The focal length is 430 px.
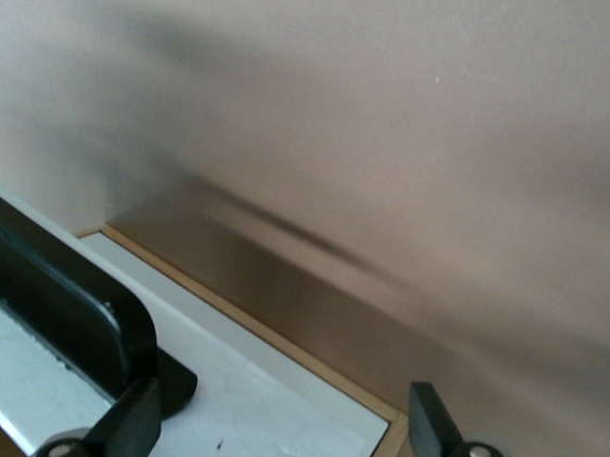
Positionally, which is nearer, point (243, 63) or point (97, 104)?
point (243, 63)

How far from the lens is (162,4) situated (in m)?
0.30

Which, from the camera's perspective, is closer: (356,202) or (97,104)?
(356,202)

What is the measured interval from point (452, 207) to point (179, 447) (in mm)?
170

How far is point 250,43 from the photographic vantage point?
10.45 inches

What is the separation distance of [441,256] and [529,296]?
49mm

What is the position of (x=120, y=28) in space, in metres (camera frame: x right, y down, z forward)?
(-0.141, -0.153, 0.328)

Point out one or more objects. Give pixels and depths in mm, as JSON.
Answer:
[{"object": "white panel", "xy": [280, 426], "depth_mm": 162}]

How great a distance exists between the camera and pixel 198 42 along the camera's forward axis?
0.29m

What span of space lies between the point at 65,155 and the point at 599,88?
448 mm

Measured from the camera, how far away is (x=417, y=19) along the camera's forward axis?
206 mm

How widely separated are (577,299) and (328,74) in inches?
6.95

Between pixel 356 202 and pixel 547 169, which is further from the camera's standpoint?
pixel 356 202

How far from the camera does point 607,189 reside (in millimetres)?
183

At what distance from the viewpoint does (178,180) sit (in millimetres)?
346

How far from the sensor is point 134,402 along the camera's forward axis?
13.2cm

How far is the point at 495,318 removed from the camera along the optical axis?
9.10 inches

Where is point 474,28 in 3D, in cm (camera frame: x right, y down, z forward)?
(7.8, -9.2, 19.3)
